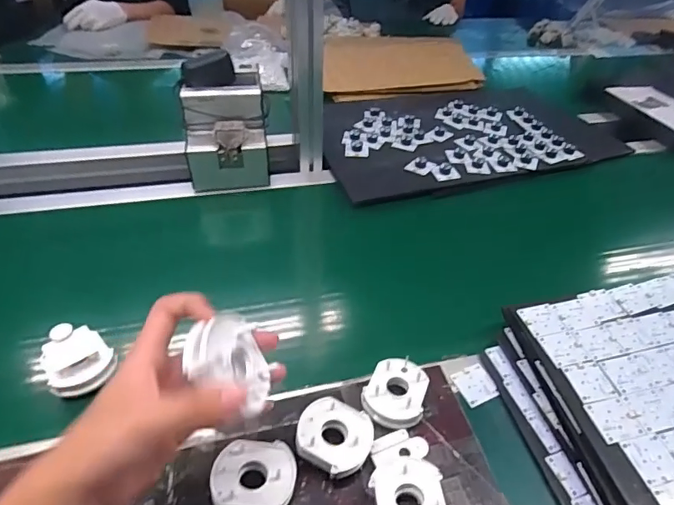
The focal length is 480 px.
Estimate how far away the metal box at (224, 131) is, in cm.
80.4
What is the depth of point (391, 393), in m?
0.489
